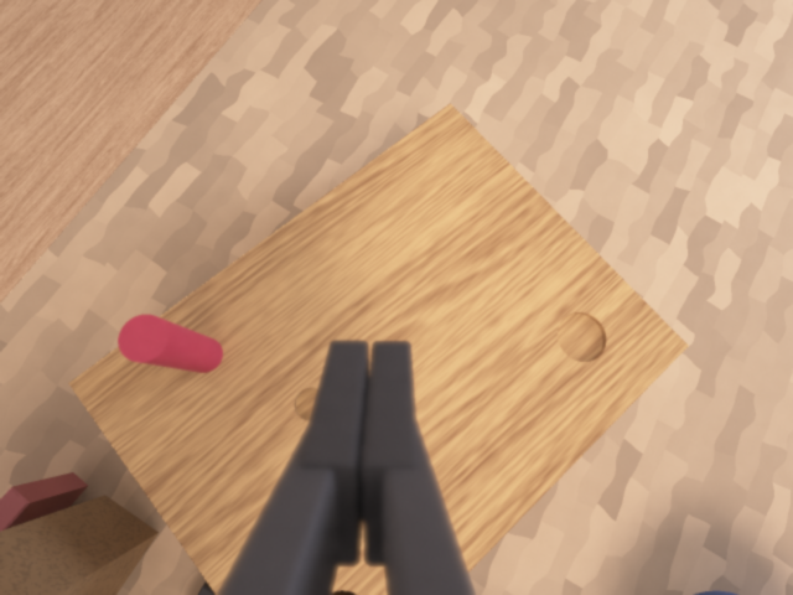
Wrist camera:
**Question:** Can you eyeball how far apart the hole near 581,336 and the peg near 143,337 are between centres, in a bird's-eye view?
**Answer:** 16.2 cm

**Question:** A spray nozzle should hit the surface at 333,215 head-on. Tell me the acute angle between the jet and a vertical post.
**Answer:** 0°

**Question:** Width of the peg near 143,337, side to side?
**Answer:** 1.5 cm

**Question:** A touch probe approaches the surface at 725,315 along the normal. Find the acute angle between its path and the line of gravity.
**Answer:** 0°

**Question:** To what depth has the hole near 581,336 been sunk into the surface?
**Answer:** 0.3 cm

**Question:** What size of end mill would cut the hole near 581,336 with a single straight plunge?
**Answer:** 2.2 cm

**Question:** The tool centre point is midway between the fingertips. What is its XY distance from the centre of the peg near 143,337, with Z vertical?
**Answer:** 7.2 cm

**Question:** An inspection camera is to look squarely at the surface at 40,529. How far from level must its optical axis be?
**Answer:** 0°

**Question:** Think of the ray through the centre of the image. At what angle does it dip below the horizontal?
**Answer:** 76°

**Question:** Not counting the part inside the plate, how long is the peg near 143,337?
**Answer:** 5.0 cm

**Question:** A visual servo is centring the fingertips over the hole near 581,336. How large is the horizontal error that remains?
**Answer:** 9.5 cm

